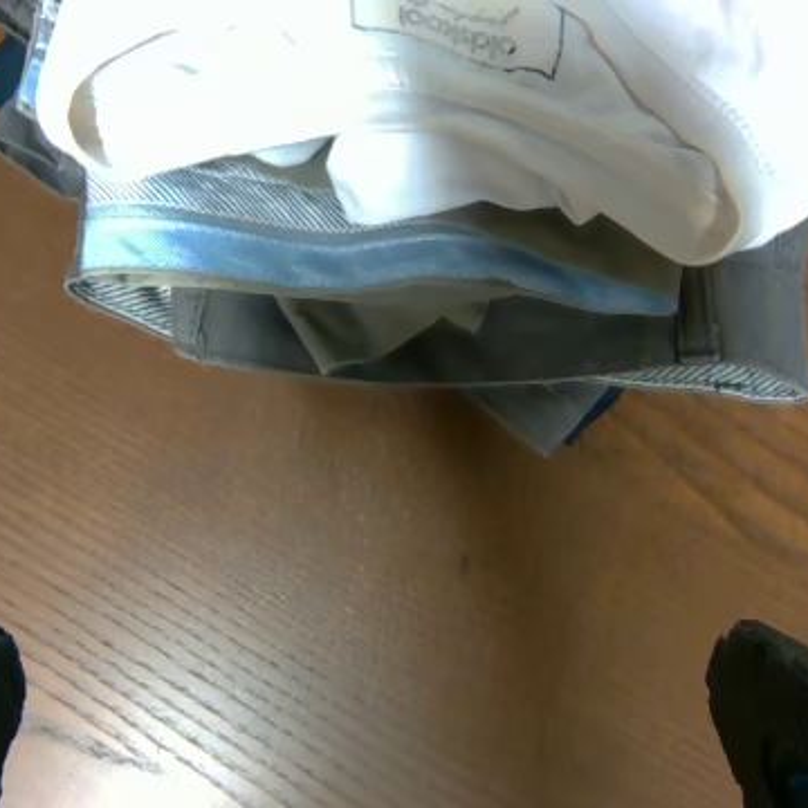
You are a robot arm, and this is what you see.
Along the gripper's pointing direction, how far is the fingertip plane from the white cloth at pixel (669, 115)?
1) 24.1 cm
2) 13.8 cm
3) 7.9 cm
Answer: 2
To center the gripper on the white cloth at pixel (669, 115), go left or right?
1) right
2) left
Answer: 1
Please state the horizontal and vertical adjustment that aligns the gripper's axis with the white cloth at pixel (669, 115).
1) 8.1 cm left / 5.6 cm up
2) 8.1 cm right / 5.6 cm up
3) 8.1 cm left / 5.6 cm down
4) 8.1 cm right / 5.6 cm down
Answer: 2
